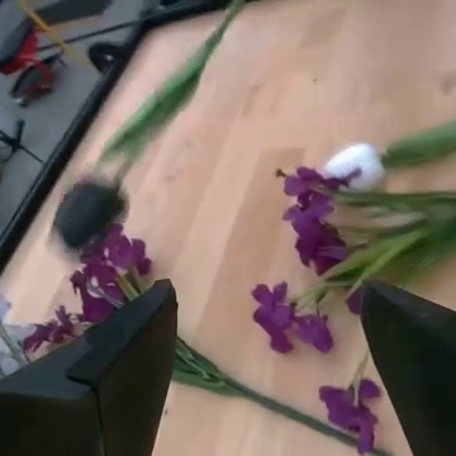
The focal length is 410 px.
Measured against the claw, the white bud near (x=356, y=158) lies right.
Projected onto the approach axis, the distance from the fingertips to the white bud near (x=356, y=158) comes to 22.1 centimeters.
